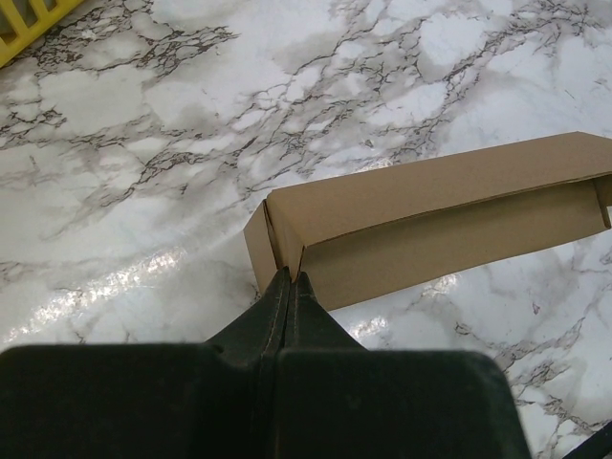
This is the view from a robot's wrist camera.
Let me know the depth of pixel <563, 316>. Report lengths in meters. Number only. 0.296
distance from camera to pixel <315, 28> in meters? Number only. 0.271
Pixel <328, 129> closer than pixel <271, 326>? (yes/no) No.
Compare pixel <231, 291> with pixel <579, 326>: which one is closer to the camera? pixel <231, 291>
distance from camera to pixel <376, 326> in meters? Number only. 0.256
Length of the straight line joining pixel <579, 326> and pixel <231, 291> in meters? Number only. 0.277
How far does pixel <563, 316> sit from pixel <328, 129> in meters? Number only. 0.238
